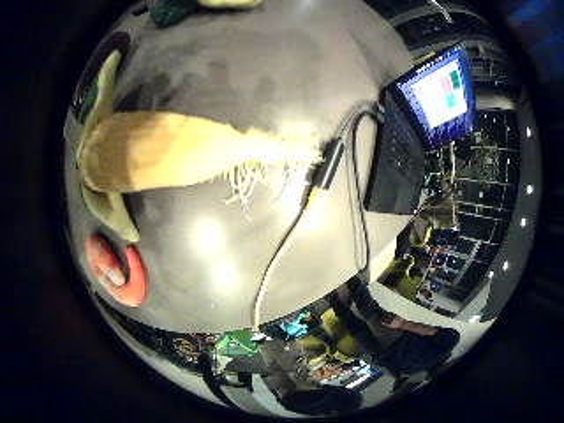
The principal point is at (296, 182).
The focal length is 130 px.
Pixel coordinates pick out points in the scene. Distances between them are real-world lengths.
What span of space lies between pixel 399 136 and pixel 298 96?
236 mm

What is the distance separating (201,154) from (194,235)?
9.0cm

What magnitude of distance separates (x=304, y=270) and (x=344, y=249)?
80 millimetres

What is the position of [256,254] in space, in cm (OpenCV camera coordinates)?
(-4.9, 8.9, 13.2)

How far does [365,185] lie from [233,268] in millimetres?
226

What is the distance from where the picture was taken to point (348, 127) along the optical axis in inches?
6.55

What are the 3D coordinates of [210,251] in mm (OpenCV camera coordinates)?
(-93, 77, 108)

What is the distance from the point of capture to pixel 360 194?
18.3 centimetres

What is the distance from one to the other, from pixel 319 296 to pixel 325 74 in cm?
37.2

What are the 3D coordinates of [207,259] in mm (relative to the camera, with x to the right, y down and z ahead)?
(-99, 89, 106)

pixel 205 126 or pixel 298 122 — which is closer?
pixel 205 126

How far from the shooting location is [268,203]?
13.6 cm

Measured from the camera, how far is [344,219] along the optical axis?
0.632 feet

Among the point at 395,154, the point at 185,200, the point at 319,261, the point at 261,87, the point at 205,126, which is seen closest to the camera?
the point at 205,126

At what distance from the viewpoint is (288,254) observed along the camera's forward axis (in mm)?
151

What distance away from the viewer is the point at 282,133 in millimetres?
137

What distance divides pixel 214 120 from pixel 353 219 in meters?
0.23

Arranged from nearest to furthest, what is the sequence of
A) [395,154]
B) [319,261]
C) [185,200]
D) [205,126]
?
[205,126], [185,200], [319,261], [395,154]

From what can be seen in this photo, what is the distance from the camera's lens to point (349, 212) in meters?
0.20

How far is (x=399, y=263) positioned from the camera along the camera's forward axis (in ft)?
5.26

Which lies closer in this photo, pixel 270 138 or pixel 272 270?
pixel 270 138

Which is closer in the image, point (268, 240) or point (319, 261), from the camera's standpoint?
point (268, 240)

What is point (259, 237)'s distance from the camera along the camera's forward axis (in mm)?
134
